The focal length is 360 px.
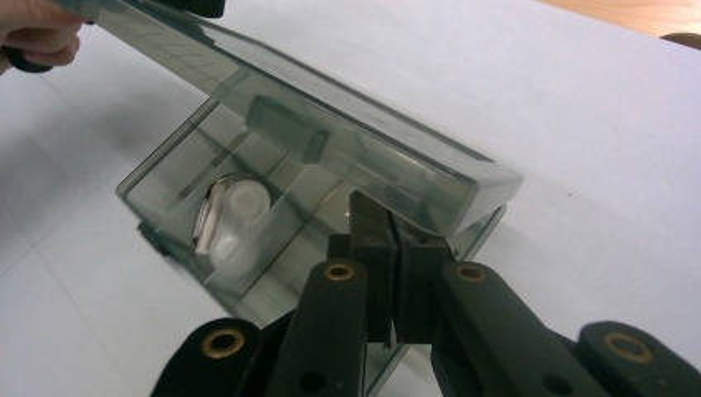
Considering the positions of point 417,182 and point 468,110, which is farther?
point 468,110

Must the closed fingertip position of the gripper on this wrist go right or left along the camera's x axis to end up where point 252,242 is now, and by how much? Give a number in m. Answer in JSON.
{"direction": "left", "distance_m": 0.063}

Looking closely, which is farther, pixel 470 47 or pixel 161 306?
pixel 470 47

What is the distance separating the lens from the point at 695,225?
0.635ft

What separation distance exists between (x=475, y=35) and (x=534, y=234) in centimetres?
16.4

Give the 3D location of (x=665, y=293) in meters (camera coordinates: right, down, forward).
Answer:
(0.162, 0.049, 0.183)

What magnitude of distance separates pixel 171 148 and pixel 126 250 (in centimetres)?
8.2

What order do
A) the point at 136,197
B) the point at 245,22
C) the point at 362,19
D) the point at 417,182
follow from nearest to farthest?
the point at 417,182, the point at 136,197, the point at 362,19, the point at 245,22

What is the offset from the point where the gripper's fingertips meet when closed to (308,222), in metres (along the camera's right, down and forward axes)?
(-0.036, 0.009, 0.120)

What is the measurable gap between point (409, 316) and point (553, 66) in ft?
0.815

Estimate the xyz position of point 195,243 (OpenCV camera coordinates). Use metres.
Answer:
(-0.088, 0.026, 0.205)

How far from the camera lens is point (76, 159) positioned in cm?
30.2

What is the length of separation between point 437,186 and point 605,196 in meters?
0.181

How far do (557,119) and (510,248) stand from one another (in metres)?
0.097

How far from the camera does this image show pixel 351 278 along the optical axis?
0.071 metres

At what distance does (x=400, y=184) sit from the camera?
0.087 m

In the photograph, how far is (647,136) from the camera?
0.720 ft

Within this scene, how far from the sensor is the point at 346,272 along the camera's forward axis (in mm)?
75

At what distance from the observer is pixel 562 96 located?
0.242 metres

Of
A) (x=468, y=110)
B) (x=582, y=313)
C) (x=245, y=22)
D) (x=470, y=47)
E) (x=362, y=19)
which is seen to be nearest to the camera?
(x=582, y=313)

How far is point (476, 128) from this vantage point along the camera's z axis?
0.800 feet

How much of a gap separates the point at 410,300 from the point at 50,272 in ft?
0.960

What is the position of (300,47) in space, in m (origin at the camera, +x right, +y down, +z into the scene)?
(-0.043, -0.131, 0.311)

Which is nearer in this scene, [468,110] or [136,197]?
[136,197]

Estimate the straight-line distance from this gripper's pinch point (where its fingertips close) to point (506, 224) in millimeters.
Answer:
131

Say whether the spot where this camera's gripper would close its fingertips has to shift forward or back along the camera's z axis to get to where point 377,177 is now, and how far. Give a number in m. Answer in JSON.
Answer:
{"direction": "back", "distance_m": 0.024}

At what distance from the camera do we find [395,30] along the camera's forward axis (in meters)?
0.298
